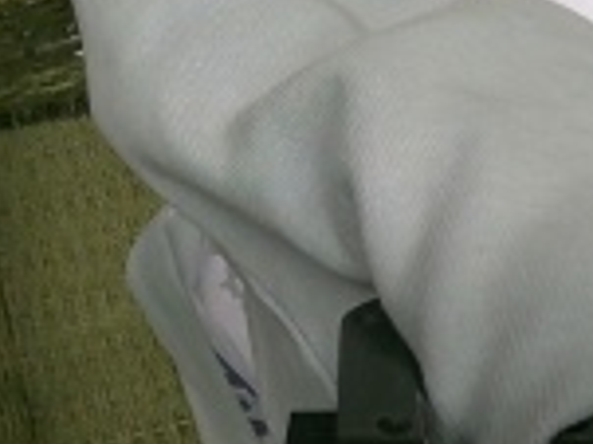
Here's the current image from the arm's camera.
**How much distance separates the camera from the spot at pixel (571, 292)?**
9 cm

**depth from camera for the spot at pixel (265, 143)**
11 cm

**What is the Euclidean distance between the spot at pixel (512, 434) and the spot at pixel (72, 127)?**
41 cm

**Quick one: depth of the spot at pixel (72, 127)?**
47 cm

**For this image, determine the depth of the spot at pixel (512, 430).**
8 cm

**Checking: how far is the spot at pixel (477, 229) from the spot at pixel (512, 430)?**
2 cm

